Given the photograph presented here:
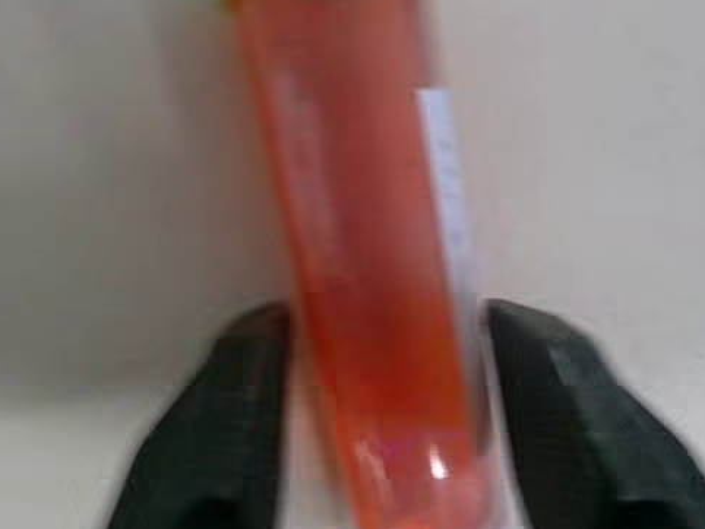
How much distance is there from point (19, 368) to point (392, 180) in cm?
6.7

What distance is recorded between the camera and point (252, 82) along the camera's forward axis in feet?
0.278

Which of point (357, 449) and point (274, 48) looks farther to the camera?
point (357, 449)

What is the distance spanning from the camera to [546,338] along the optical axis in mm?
81

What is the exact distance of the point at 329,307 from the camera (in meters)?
0.090

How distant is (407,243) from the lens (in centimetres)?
8.5

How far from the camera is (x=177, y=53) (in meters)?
0.091

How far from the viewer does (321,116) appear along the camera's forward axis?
0.259ft

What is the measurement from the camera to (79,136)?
9.0 cm

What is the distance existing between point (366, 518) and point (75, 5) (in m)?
0.097

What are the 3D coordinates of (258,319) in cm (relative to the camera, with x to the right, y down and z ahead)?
(-1.5, 0.9, 9.4)

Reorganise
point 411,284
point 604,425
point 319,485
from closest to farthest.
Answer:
point 604,425, point 411,284, point 319,485

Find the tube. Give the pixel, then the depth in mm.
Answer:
(364, 269), 85 mm

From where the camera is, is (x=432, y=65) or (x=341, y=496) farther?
(x=341, y=496)

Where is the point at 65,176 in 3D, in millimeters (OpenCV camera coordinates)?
(-46, -14, 90)

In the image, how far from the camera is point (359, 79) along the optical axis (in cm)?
7.7

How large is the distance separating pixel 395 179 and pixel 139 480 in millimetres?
52

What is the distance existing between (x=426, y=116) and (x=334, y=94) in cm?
1.6
